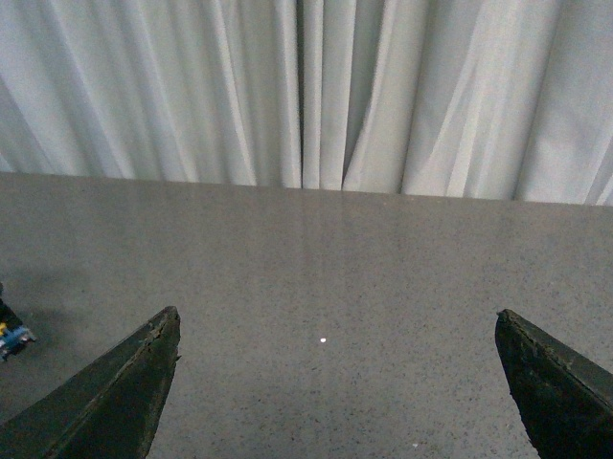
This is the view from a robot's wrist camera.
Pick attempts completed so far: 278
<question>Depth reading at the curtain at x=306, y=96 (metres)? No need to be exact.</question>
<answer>0.59</answer>
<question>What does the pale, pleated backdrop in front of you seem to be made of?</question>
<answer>It seems to be made of fabric.</answer>
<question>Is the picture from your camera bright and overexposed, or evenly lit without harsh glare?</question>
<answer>It is evenly lit, with no harsh glare.</answer>
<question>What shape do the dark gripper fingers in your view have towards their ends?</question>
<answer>They narrow towards blunt tips that angle inward.</answer>
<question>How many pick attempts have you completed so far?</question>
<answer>I have completed 278 pick attempts so far.</answer>
